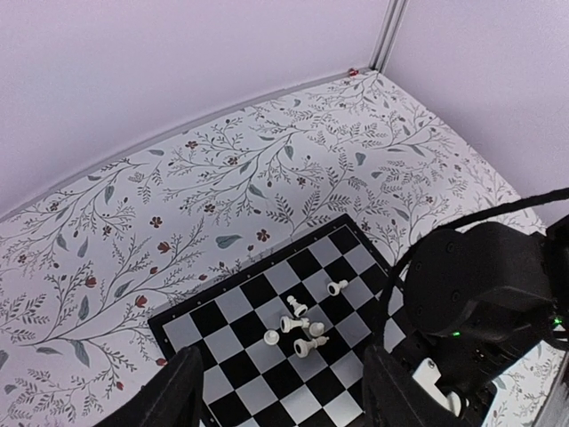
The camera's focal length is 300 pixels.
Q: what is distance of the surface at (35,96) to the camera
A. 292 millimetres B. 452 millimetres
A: A.
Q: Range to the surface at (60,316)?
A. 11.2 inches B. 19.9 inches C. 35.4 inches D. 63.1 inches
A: A.
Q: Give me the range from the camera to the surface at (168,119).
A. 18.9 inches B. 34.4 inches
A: A.
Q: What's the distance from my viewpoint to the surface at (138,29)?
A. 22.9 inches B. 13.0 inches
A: B.
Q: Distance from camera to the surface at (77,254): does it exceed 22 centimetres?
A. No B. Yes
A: B.
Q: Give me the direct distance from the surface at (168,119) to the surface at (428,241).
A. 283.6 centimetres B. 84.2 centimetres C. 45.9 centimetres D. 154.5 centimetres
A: C.
